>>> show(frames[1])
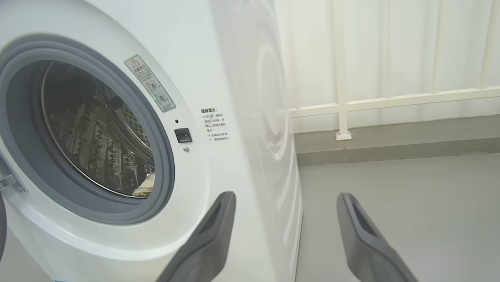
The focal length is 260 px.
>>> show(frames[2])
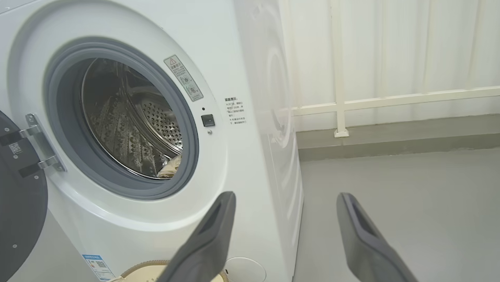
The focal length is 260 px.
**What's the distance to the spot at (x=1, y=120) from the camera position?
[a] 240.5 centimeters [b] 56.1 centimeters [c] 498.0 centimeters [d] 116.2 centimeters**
b

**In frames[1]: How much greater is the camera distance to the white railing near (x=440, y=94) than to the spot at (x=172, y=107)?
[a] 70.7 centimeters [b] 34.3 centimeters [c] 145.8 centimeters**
a

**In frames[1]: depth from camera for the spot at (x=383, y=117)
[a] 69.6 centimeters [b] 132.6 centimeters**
b

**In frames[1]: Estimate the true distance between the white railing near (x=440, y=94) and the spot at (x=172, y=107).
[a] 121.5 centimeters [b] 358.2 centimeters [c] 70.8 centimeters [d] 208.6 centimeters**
a

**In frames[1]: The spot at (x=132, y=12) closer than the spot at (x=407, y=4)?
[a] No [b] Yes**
b

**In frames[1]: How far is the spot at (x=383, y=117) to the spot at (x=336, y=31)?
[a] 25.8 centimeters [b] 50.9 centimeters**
b

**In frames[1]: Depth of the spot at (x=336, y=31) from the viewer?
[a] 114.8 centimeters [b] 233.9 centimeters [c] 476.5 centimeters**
a

